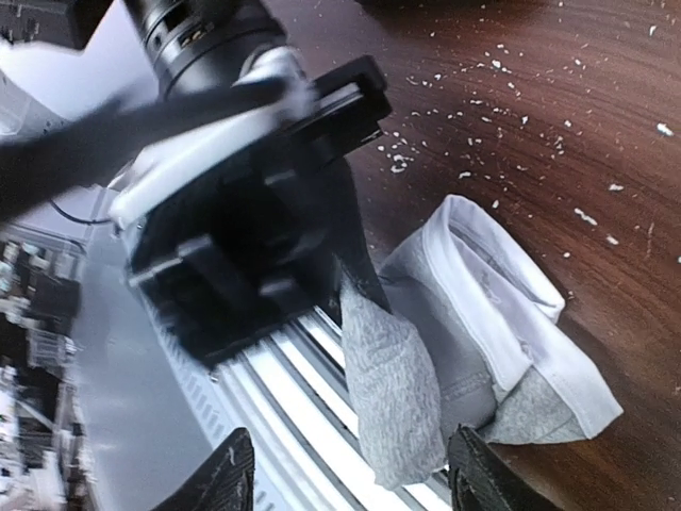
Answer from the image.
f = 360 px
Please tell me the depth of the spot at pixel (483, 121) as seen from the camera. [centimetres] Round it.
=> 18
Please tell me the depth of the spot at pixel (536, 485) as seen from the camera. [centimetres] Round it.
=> 12
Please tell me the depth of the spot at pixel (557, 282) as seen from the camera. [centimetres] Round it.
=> 14
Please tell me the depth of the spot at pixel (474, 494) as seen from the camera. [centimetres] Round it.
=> 7
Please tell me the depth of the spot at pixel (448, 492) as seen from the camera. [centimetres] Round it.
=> 15
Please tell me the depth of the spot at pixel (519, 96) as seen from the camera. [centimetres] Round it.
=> 17
